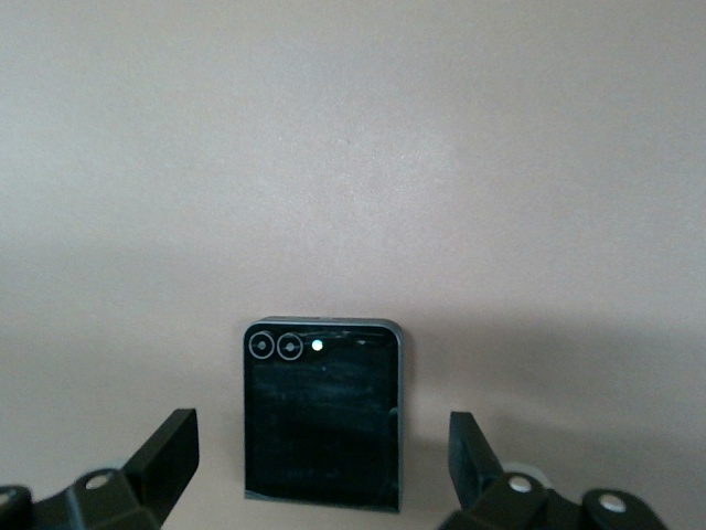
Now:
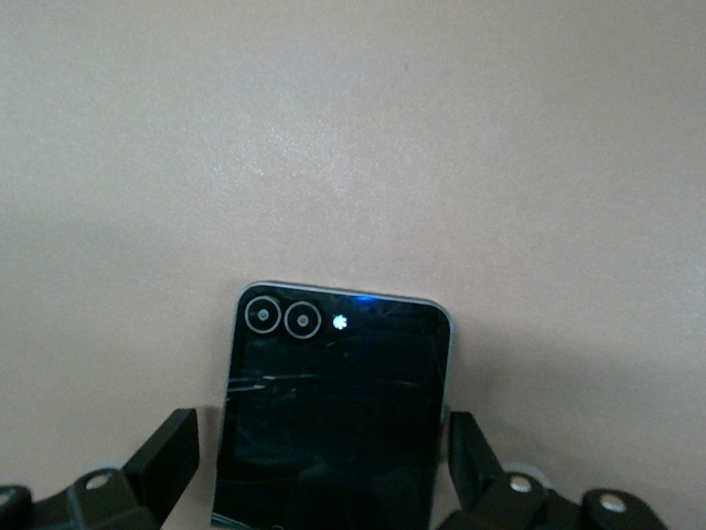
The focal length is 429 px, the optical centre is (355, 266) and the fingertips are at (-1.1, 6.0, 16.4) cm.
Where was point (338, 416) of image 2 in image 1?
[324, 415]
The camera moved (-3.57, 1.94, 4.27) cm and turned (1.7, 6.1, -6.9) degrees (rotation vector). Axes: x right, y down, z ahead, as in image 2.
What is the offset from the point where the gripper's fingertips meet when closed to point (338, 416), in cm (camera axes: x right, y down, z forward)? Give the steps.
Same point in image 1: (324, 415)
Lens distortion: small
Corrected for the turn = (324, 415) rotated by (-1.7, -6.1, 6.9) degrees = (258, 424)
Parallax in x = 258 − 338 = -80 px
Pixels from centre = 258 − 355 = -97 px
Depth = (focal length × move right − pixels from centre × move ahead) ÷ parallax = (429 × (-3.57) − (-97) × 4.27) ÷ (-80) = (-1531.53 − (-414.19)) ÷ (-80) = -1117.34 ÷ (-80) = 14.0 cm
Right of the camera = (x − centre x) × depth ÷ focal length = (338 − 355) × 14.0 ÷ 429 = -0.6 cm
Down from the camera = (y − centre y) × depth ÷ focal length = (416 − 266) × 14.0 ÷ 429 = 4.9 cm
From the fingertips = (right, down, depth) − fingertips = (-0.6, 4.9, 14.0) − (-1.1, 6.0, 16.4) = (0.5, -1.1, -2.4) cm
Between the fingers? maybe
